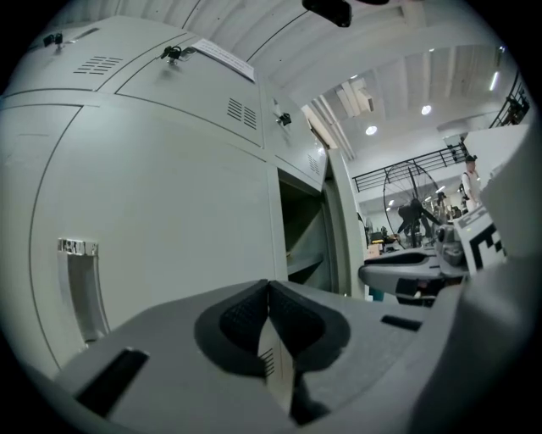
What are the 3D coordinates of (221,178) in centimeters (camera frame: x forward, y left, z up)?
(15.5, 6.3, 5.0)

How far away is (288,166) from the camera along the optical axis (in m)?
0.28

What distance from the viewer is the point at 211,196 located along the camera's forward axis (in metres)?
0.14

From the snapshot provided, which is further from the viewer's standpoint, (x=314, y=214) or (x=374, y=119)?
(x=374, y=119)

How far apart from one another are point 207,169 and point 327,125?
5.39 metres

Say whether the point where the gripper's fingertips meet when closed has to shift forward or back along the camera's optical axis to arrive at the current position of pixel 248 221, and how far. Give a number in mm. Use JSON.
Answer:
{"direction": "forward", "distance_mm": 63}

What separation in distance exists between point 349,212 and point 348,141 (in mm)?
6285

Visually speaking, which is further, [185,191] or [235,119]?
[235,119]

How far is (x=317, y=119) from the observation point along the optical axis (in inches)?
138.47

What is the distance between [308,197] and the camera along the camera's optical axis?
45.9cm

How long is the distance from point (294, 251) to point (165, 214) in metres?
0.49

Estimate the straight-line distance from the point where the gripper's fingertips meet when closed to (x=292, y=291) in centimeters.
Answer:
2.6

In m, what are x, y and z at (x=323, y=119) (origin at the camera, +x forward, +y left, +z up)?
(3.676, -1.886, 3.472)

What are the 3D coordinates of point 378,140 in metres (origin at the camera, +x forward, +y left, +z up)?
(3.913, -4.531, 3.229)

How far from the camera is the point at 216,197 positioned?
14.6cm

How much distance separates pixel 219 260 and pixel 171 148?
139mm

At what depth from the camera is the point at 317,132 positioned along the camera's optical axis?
4.07 m

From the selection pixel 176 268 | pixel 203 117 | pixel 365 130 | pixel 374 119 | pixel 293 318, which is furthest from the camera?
pixel 365 130

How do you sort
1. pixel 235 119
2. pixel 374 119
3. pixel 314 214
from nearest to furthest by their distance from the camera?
pixel 235 119
pixel 314 214
pixel 374 119

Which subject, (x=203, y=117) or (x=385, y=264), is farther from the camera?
(x=203, y=117)

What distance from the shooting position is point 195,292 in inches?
4.20

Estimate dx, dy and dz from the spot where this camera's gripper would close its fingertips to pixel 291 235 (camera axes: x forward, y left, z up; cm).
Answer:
(43.4, -8.4, -2.3)

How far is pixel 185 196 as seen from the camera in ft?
0.39

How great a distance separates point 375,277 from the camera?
0.389 feet

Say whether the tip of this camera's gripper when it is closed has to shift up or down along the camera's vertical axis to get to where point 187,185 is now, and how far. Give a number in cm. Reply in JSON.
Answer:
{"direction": "up", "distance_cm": 8.9}

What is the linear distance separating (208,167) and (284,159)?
187 mm

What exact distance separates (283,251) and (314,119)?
16.014 ft
